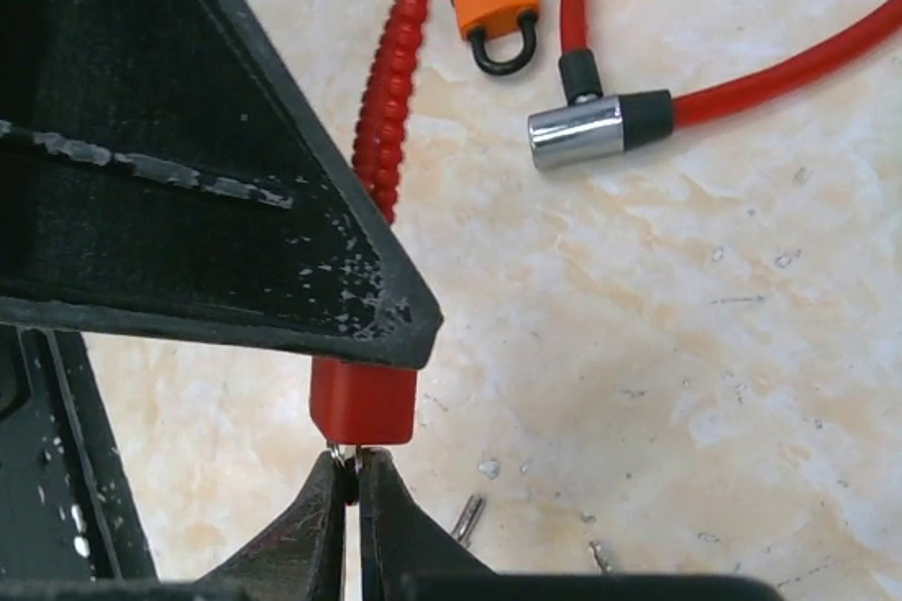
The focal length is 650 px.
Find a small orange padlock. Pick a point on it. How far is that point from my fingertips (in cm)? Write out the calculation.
Where the fingertips would meet: at (360, 464), depth ≈ 14.9 cm
Small orange padlock: at (496, 9), depth ≈ 32.0 cm
Forward = object depth - fingertip depth = 32.0 - 14.9 = 17.1 cm
Right of the fingertips ≈ 6.4 cm
Down from the fingertips ≈ -20.4 cm
Straight-line distance = √(forward² + right² + down²) = √(17.1² + 6.4² + (-20.4)²) = 27.4 cm
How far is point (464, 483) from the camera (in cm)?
27.2
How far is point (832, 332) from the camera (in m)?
0.241
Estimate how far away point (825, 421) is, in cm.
23.3
